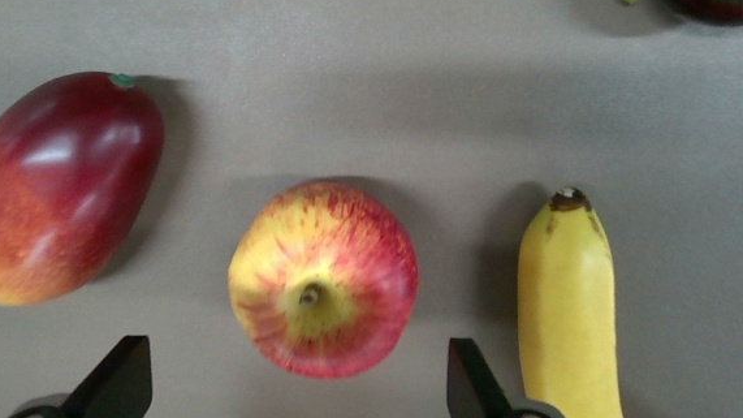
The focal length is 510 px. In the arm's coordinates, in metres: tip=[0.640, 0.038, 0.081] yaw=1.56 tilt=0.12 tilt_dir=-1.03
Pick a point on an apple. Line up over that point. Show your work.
Apple: at (322, 272)
Where the gripper would land: (307, 337)
Gap right in the image ≈ 0.006 m
Gap up in the image ≈ 0.024 m
Image right, in the arm's axes = (cos(yaw), sin(yaw)) = (cos(1.56), sin(1.56)) = (0.011, 1.000)
Image up, in the arm's axes = (-sin(yaw), cos(yaw)) = (-1.000, 0.011)
Move = gap right * image right + gap up * image up = 0.006 * (0.011, 1.000) + 0.024 * (-1.000, 0.011) = (-0.024, 0.006) m
Goal = tip + move = (0.640, 0.038) + (-0.024, 0.006) = (0.616, 0.044) m
Distance to move = sqrt((-0.024)^2 + 0.006^2) = 0.025 m
Lined up before the move (within 0.02 m)? 0.025 >= 0.02, so no
